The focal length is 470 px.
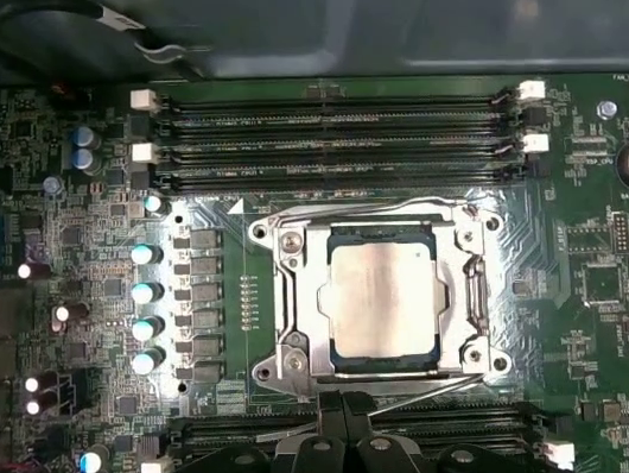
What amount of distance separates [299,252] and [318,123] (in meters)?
0.053

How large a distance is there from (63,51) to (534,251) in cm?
19.3

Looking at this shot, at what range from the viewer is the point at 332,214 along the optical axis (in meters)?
0.187

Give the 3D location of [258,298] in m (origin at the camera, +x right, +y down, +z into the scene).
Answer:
(-0.022, 0.025, 0.187)

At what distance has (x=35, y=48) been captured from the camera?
158mm

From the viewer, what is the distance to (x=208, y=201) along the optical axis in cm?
18.8

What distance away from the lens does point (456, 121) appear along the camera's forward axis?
191mm

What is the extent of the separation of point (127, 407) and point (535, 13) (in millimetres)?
203

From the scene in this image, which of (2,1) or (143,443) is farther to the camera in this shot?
(143,443)

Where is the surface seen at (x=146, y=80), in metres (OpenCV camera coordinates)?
(-0.069, -0.064, 0.191)

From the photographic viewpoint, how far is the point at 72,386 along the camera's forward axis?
0.570ft

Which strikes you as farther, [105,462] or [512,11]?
[105,462]

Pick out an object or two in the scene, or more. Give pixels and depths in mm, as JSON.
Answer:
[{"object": "cpu cover", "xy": [303, 296], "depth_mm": 182}]

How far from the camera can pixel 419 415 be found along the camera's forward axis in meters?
0.184

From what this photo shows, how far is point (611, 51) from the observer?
0.599ft

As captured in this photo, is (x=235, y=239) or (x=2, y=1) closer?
(x=2, y=1)

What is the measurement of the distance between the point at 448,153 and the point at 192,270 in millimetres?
111

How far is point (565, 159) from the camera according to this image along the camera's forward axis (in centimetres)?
19.4
